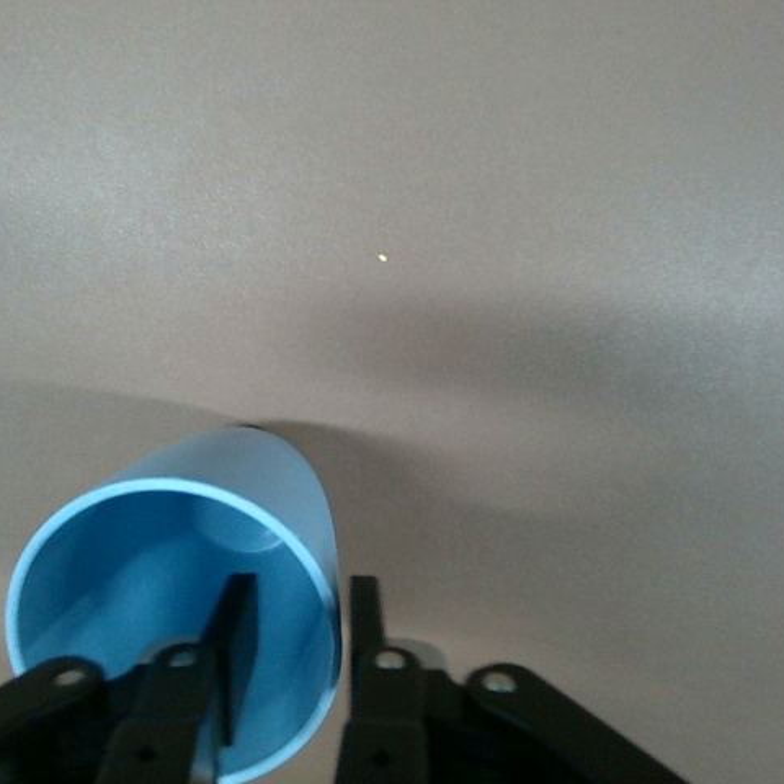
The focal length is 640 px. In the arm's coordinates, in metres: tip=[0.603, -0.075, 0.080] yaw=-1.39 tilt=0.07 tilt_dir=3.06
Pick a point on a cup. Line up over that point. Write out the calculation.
Cup: at (182, 588)
Going straight down, the gripper lands at: (304, 619)
Gap right in the picture ≈ -0.046 m
Gap up in the picture ≈ -0.011 m, ignoring height (the point only appears above the landing spot because of the viewpoint)
Picture right, in the arm's axes = (cos(yaw), sin(yaw)) = (cos(-1.39), sin(-1.39)) = (0.180, -0.984)
Picture up, in the arm's axes = (-sin(yaw), cos(yaw)) = (0.984, 0.180)
Move = gap right × picture right + gap up × picture up = -0.046 × (0.180, -0.984) + (-0.011) × (0.984, 0.180) = (-0.019, 0.043) m
Goal = tip + move = (0.603, -0.075) + (-0.019, 0.043) = (0.584, -0.032) m
Length of the move = √((-0.019)² + 0.043²) = 0.047 m
Already lined up (within 0.02 m)? 0.047 ≥ 0.02, so no
